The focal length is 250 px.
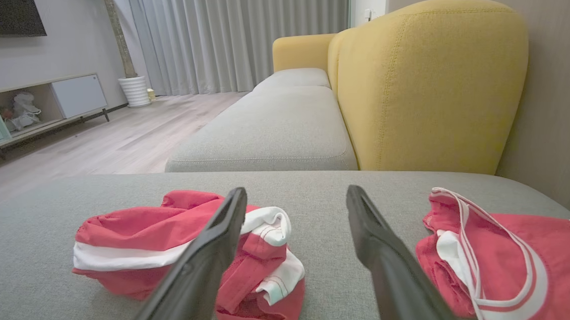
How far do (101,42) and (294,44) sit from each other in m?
2.310

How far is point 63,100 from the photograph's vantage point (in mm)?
2215

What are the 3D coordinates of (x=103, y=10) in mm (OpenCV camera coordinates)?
(-2189, -1811, 3067)

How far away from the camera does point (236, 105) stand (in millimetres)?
1211

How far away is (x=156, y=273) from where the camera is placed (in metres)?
0.233

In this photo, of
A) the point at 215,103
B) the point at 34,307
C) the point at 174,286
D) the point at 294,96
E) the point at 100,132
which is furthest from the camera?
the point at 215,103

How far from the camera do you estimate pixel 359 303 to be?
8.92 inches

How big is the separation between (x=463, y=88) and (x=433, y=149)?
0.446 ft

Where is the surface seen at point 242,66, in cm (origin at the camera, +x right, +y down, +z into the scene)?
(-62.8, -138.0, 375.4)

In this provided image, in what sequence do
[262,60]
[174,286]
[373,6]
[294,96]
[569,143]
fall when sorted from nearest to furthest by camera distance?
[174,286], [569,143], [294,96], [373,6], [262,60]

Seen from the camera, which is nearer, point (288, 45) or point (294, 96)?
point (294, 96)

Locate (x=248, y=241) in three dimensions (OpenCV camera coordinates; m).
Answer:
(-0.030, 0.068, 0.204)

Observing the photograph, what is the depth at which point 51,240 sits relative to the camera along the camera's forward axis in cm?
34.9

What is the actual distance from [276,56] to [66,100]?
2.042m

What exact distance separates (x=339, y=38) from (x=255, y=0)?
236.2 centimetres

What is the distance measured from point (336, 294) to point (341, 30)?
3789mm

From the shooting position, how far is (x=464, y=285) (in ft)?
0.697

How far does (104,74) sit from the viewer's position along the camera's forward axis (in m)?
3.064

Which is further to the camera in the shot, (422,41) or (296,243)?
(422,41)

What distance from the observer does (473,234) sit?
248 millimetres

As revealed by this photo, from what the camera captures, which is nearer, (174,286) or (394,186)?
(174,286)

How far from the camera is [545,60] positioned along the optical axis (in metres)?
0.455

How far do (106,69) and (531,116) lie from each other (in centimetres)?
387.5
